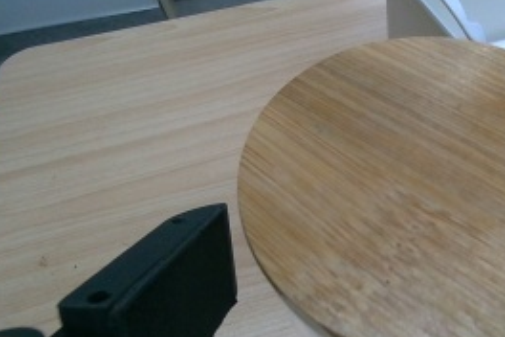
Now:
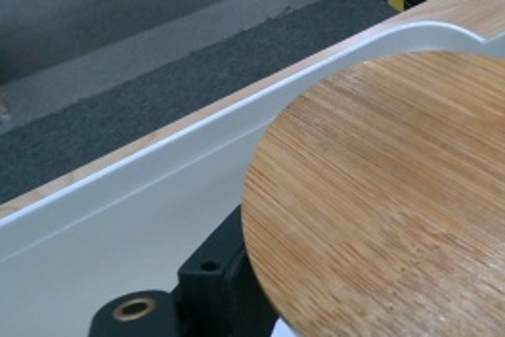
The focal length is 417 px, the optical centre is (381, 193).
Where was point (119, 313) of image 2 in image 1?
on the gripper
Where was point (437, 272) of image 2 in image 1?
moved
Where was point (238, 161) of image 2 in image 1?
out of view
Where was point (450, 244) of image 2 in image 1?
moved
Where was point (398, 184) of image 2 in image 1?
moved
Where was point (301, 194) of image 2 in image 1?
moved
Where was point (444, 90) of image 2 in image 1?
moved
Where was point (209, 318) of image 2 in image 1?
on the gripper
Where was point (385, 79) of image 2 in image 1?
moved
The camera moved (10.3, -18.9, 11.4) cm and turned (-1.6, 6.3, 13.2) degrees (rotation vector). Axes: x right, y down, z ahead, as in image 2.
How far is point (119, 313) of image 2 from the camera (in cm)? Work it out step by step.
Same point in image 1: it moves with the camera, so can't triangulate
Estimated depth ≈ 6.4 cm
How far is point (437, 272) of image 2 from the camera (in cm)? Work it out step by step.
Same point in image 1: it moved, so can't triangulate
Estimated depth ≈ 6.2 cm
